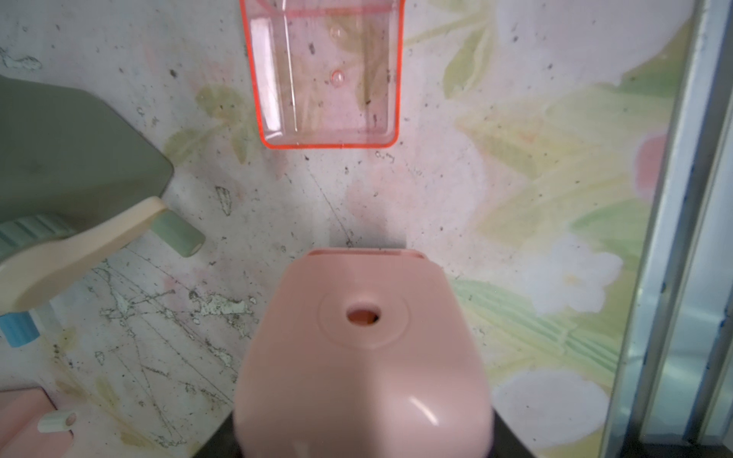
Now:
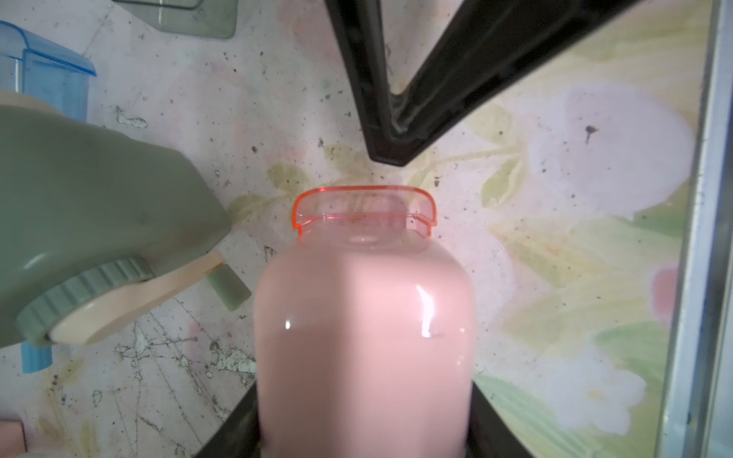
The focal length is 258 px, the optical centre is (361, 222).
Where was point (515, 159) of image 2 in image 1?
[481, 30]
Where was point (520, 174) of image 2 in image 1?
[487, 48]
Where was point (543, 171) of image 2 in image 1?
[514, 39]
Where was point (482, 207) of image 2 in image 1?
[445, 99]
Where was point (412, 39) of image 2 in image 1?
out of view
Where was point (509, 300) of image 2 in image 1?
[482, 201]
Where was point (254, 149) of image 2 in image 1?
[173, 73]
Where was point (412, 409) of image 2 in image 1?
moved
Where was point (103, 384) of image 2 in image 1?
[101, 345]
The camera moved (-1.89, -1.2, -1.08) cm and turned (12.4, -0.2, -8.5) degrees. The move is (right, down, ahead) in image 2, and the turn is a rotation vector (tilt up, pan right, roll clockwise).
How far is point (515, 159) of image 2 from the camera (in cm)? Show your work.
Same point in image 1: (481, 30)
Lens distortion: small, but non-square pixels can throw off triangulation
Depth by eye: about 12.6 cm
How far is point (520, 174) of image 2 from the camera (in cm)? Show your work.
Same point in image 1: (487, 48)
Lens distortion: small, but non-square pixels can throw off triangulation
Depth by eye: about 12.7 cm
